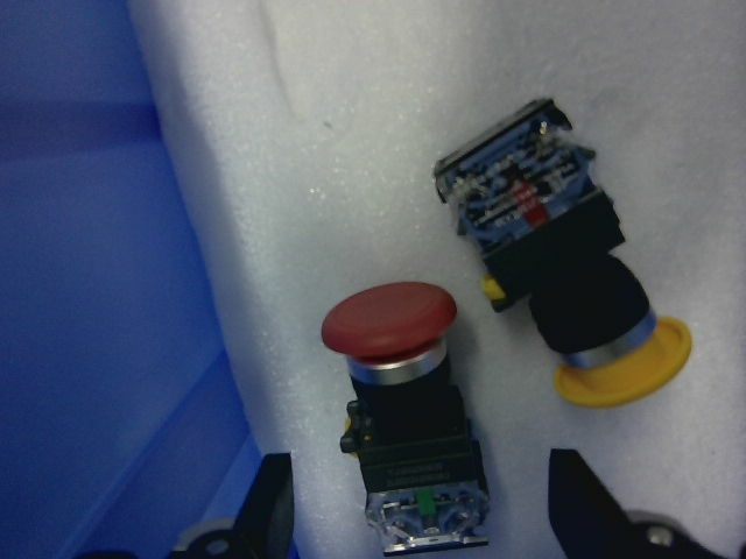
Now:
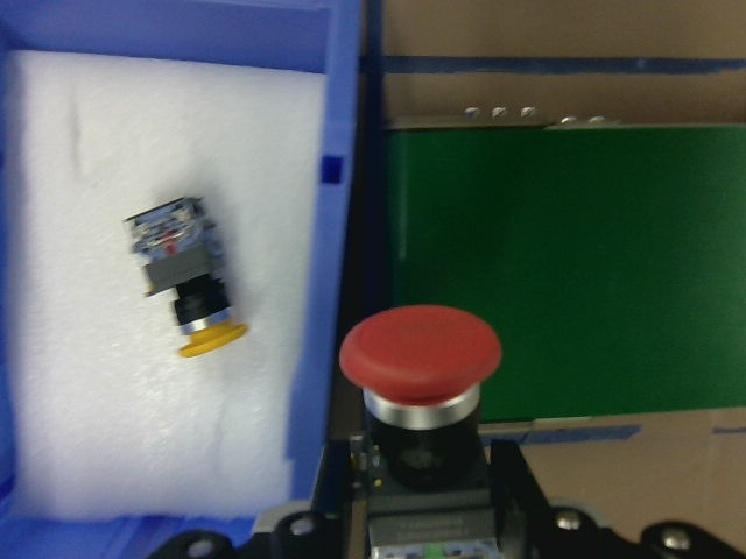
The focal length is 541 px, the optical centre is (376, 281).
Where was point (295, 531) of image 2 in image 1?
on the gripper
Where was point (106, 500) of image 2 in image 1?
out of view
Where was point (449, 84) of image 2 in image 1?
out of view
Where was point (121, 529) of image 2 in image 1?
out of view
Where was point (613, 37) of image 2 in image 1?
out of view
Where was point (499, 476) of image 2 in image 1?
on the gripper
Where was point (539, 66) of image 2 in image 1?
out of view
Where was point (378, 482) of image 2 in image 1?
moved
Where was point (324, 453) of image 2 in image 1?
on the gripper
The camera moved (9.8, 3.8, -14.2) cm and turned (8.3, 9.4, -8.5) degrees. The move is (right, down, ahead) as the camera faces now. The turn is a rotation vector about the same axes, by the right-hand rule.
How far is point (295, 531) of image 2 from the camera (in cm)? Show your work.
Match in image 1: it moves with the camera, so can't triangulate
Depth ≈ 11.0 cm
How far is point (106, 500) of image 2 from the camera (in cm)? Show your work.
Match in image 1: out of view, so can't triangulate
Depth ≈ 31.2 cm
